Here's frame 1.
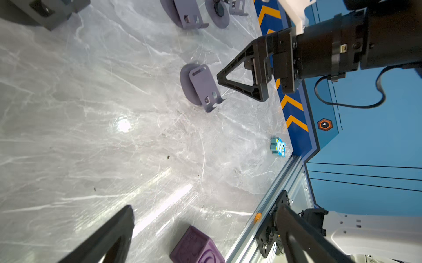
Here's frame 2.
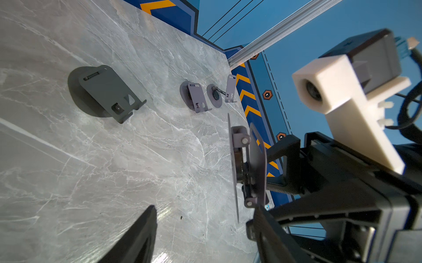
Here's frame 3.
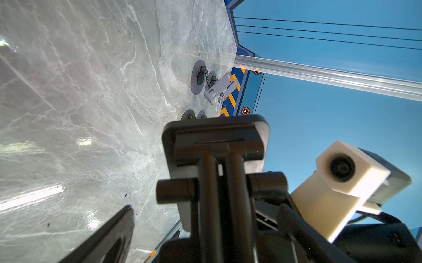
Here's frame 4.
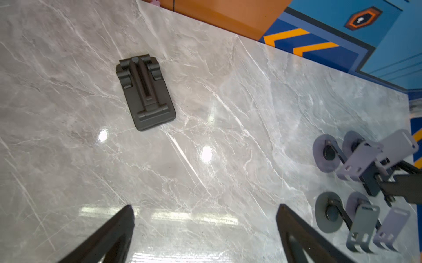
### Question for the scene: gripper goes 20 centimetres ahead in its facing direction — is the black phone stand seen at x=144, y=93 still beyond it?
no

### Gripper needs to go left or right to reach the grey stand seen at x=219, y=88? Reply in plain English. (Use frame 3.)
Aligning the TCP with the grey stand seen at x=219, y=88 requires a shift to the right.

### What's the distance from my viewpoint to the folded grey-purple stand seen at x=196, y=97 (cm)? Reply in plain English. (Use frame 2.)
The folded grey-purple stand seen at x=196, y=97 has a depth from the camera of 40.2 centimetres.

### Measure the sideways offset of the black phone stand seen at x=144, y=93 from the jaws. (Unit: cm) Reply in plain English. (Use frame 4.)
The arm's lateral step to align the jaws with the black phone stand seen at x=144, y=93 is 9.7 centimetres left.

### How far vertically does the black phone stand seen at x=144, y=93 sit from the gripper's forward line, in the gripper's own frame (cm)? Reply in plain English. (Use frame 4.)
Seen from the wrist camera, the black phone stand seen at x=144, y=93 sits off the gripper axis vertically, at 3.0 centimetres up.

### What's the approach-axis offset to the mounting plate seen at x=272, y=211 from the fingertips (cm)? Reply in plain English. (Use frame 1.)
In the gripper's forward direction, the gap from the tips to the mounting plate seen at x=272, y=211 measures 22.4 centimetres.

